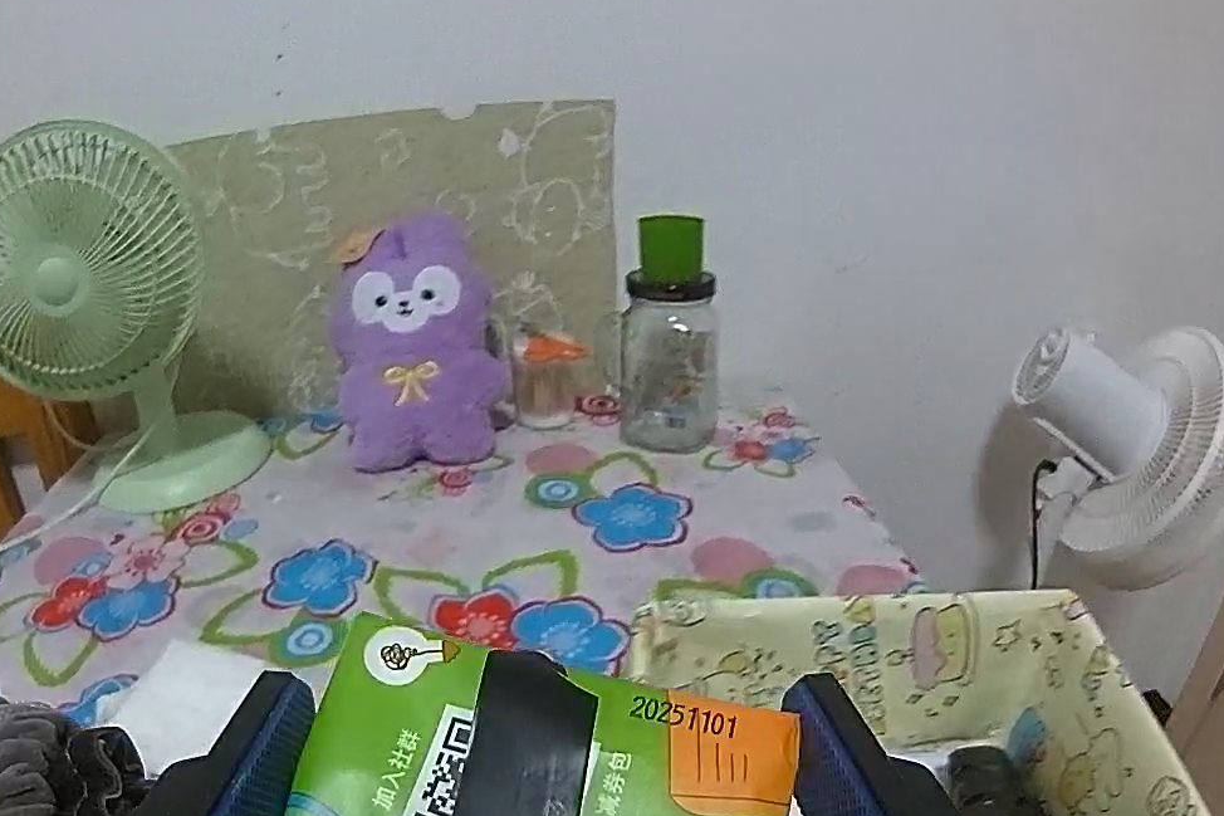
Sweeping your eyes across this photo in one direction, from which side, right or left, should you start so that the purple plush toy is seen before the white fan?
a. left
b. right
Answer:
a
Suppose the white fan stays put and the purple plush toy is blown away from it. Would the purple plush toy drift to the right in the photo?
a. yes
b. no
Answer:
b
